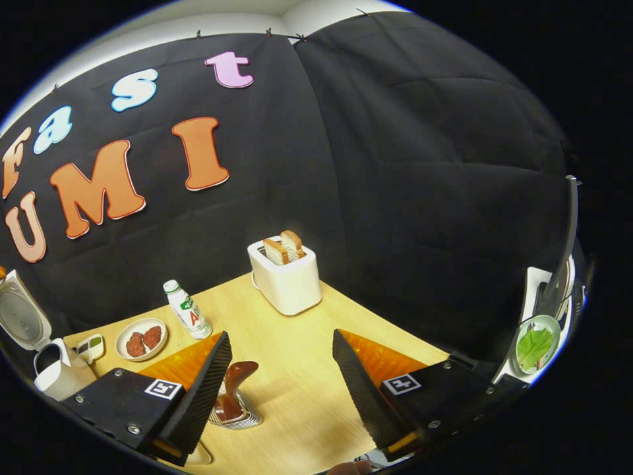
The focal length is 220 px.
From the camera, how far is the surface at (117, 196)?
45.9 cm
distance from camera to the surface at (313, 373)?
32.6 cm
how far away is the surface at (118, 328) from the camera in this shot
42.6 cm
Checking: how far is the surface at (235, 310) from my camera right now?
54.1 cm
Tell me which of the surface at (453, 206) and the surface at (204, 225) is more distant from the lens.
The surface at (204, 225)
